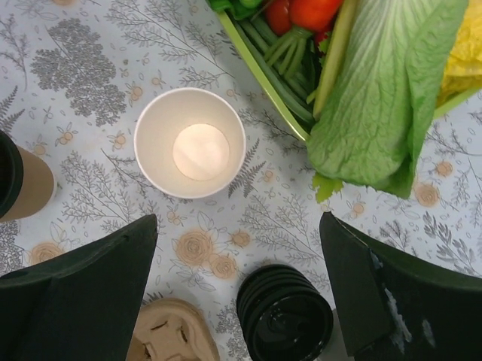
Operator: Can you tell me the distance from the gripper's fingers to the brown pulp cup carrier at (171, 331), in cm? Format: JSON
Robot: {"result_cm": 24.2}
